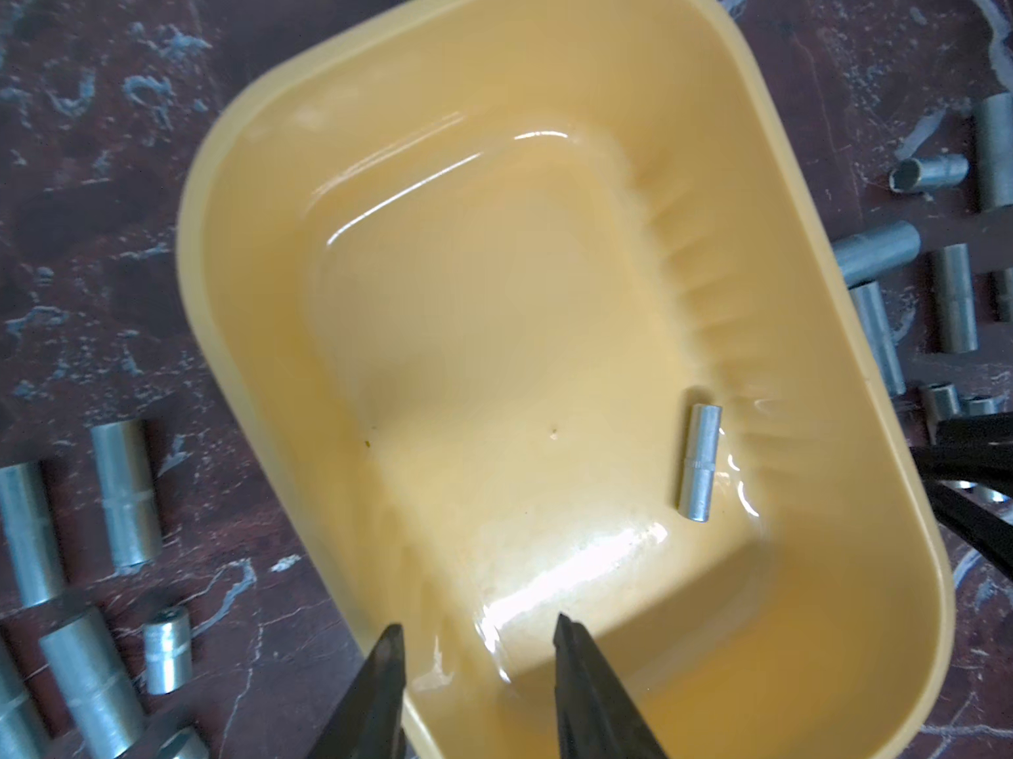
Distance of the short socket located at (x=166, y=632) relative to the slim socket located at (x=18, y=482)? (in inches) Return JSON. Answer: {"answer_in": 2.8}
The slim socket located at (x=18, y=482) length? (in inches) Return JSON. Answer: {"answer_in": 1.8}
